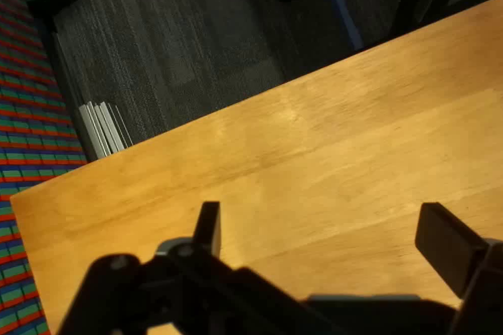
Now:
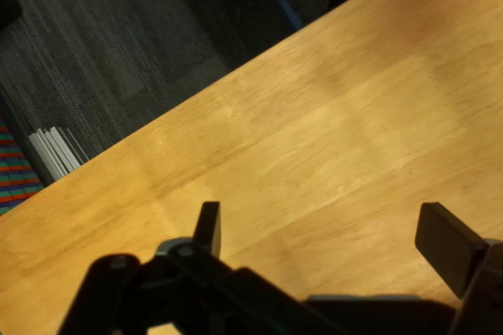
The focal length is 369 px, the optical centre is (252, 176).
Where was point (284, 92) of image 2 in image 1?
[351, 105]
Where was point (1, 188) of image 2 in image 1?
[47, 151]
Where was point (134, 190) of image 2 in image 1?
[185, 175]
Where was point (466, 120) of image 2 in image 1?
out of view
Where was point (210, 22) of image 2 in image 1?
[270, 24]
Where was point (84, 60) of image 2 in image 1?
[143, 42]
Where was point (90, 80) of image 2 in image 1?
[145, 63]
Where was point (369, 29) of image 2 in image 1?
[449, 56]
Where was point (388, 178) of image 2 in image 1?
hidden
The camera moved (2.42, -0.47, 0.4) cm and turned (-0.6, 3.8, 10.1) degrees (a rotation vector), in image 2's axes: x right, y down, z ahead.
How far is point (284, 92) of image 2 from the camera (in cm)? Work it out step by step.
In image 1: (351, 105)
Lens distortion: small
Without the rotation = (351, 105) rotated by (0.6, -3.8, -10.1) degrees = (311, 88)
Parallax in x = 311 − 284 = 27 px
Pixels from centre = 311 − 252 = 59 px
Depth = (focal length × move right − pixels from centre × move ahead) / parallax = (369 × 2.42 − 59 × 0.4) / 27 = (892.98 − 23.6) / 27 = 869.38 / 27 = 32.2 cm
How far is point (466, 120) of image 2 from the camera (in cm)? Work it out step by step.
In image 1: out of view, so can't triangulate
Estimated depth ≈ 30.0 cm
